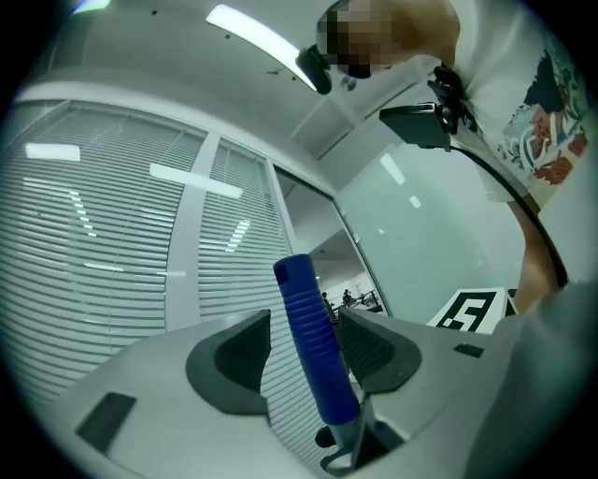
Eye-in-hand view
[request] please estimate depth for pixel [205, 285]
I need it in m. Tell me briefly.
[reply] Measured from the camera, pixel [205, 285] is 0.357 m away.
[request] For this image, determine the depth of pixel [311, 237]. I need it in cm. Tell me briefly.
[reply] Pixel [311, 237] is at a depth of 263.6 cm.
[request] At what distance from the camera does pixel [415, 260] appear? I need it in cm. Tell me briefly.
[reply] In this image, the depth of pixel [415, 260] is roughly 103.3 cm.
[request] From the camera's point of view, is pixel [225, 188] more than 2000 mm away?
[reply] No.
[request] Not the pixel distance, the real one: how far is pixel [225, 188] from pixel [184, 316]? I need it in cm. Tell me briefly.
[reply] Between pixel [225, 188] and pixel [184, 316], the distance is 57.2 cm.
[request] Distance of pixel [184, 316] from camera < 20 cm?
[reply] No.
